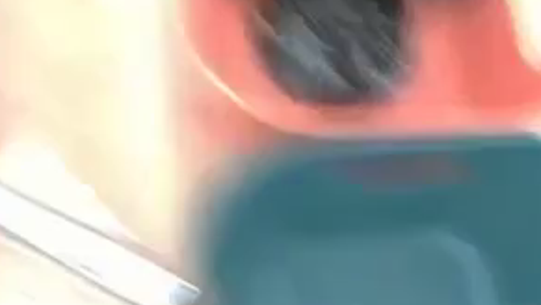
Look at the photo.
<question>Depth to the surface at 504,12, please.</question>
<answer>27.3 cm.</answer>
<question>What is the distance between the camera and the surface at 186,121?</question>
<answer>It's roughly 27.3 cm from the lens.</answer>
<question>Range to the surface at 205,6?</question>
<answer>I'd estimate 29.8 cm.</answer>
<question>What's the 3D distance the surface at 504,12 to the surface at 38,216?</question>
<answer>Just about 21.8 cm.</answer>
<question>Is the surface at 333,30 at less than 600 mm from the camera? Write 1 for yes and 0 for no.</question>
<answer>1</answer>
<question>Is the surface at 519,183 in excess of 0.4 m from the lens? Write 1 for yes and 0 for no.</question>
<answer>0</answer>
